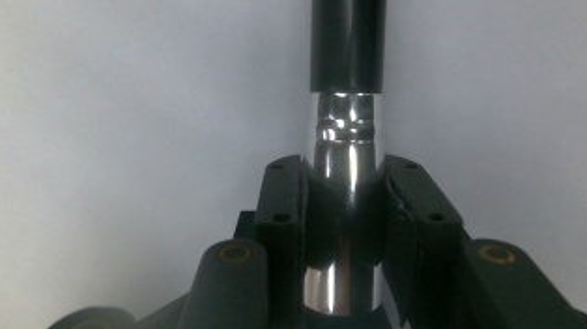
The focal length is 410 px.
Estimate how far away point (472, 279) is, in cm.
6.2
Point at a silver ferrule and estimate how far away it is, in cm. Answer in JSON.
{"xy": [344, 217], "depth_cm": 7.8}
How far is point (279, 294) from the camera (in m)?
0.072
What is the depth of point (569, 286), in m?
0.113
